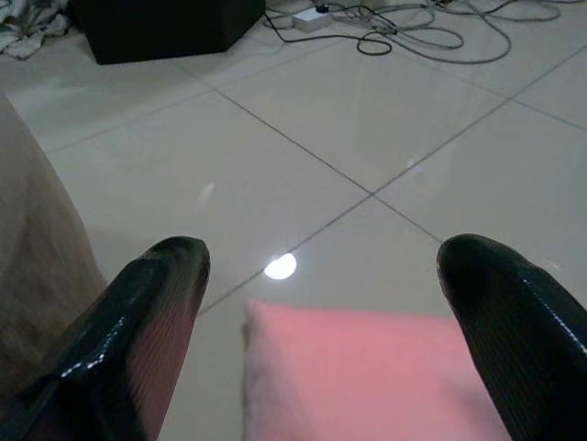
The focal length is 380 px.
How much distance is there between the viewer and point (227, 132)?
869mm

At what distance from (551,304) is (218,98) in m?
0.99

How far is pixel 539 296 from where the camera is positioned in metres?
0.07

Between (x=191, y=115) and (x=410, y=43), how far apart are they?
0.76m

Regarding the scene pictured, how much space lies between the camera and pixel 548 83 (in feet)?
3.36

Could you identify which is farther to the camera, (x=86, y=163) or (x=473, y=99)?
(x=473, y=99)

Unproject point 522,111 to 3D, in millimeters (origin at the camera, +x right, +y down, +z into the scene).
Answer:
(558, -270, 931)

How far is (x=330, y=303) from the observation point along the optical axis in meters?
0.57

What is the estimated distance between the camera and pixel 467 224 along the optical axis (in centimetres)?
67.9

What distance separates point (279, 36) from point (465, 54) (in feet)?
1.96

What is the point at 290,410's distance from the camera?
344 mm

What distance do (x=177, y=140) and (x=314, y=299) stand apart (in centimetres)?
50.6

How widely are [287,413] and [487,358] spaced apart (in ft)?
0.99

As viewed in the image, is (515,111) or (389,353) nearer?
(389,353)

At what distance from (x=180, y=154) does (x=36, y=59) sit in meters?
0.72

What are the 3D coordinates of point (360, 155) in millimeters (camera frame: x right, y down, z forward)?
(138, -141, 817)

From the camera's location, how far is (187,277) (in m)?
0.09

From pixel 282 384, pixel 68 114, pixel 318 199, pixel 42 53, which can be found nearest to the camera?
pixel 282 384

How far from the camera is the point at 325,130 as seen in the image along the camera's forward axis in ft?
2.87

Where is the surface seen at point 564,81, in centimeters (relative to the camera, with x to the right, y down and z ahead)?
(73.3, -38.3, 103.3)

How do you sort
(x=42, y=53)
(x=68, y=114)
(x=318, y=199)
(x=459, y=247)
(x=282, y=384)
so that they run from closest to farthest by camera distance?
(x=459, y=247), (x=282, y=384), (x=318, y=199), (x=68, y=114), (x=42, y=53)

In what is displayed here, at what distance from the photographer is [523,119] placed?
906 mm

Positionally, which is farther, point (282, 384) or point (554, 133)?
point (554, 133)
